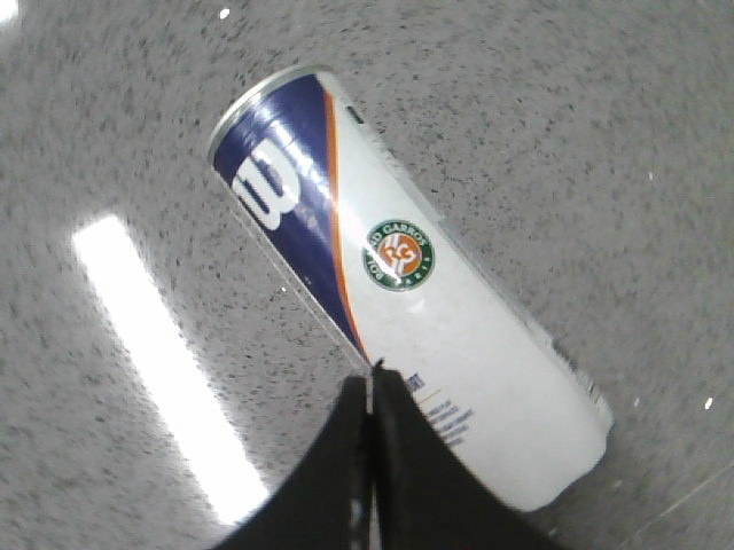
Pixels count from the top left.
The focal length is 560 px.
How far from the camera would you say the point at (x=82, y=324) is?
A: 0.510 m
B: 0.285 m
B
Is the point at (x=619, y=63) in front of the point at (x=233, y=322), as seen from the camera?
A: Yes
B: No
B
From where this photo was taken, how far away is the point at (x=226, y=360)?
A: 0.287 m
B: 1.309 m
C: 0.613 m
D: 0.135 m
A
need distance the point at (x=619, y=63) to the point at (x=82, y=324)
A: 0.537 m
B: 0.340 m
B
For this image, determine the depth of the point at (x=325, y=36).
A: 0.332 m
B: 0.059 m
C: 0.105 m
D: 0.187 m
A
How far into the scene is the point at (x=418, y=120), counting from the camera?
A: 0.326 m
B: 0.491 m
A
